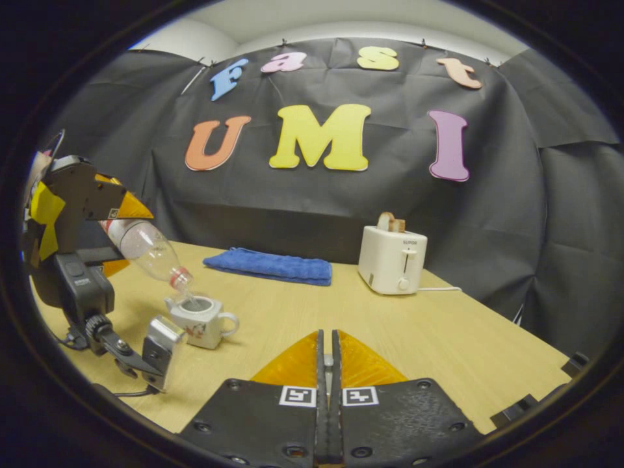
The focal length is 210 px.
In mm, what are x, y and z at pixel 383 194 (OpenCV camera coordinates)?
(227, -145, 634)

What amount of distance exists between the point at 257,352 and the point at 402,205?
24.17 inches

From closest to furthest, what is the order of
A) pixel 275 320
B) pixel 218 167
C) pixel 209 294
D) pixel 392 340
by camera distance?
pixel 392 340, pixel 275 320, pixel 209 294, pixel 218 167

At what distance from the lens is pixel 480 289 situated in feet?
1.865

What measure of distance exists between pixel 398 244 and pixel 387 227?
0.358ft

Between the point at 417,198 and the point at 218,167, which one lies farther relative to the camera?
the point at 218,167

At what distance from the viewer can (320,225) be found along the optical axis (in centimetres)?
68.8

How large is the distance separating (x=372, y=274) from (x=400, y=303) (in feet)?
0.367

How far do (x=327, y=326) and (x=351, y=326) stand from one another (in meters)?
0.040

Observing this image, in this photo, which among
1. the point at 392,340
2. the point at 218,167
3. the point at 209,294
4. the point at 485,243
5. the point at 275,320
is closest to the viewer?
the point at 392,340

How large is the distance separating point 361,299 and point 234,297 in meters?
0.272

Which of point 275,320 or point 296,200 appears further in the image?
point 296,200

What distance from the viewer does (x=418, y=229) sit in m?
0.635

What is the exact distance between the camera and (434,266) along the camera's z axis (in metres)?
0.641

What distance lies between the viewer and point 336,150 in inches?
25.95

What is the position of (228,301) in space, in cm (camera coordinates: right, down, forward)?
(-16.5, 14.7, 36.2)

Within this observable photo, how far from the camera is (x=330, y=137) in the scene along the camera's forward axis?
0.660m

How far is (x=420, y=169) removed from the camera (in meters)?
0.588

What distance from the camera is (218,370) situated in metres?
0.170

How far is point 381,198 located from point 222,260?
529 millimetres

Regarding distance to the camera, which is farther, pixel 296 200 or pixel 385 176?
pixel 296 200

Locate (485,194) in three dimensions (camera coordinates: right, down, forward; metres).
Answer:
(0.607, -0.169, 0.535)

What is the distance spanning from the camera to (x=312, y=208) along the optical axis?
0.686m
